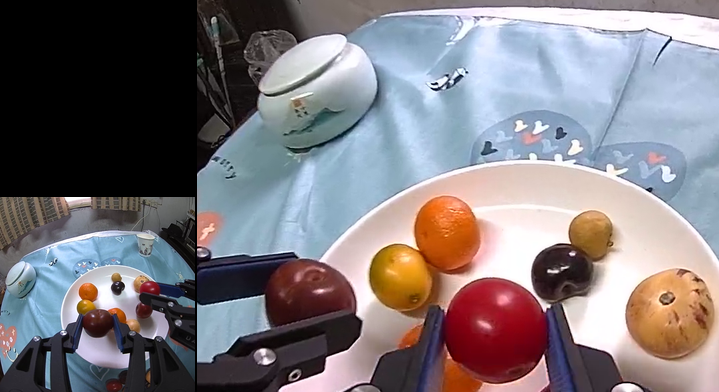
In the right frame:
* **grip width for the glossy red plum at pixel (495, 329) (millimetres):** 27
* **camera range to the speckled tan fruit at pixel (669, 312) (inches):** 7.0
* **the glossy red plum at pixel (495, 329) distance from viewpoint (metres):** 0.101
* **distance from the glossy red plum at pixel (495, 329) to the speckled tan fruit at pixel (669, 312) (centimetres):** 11.4
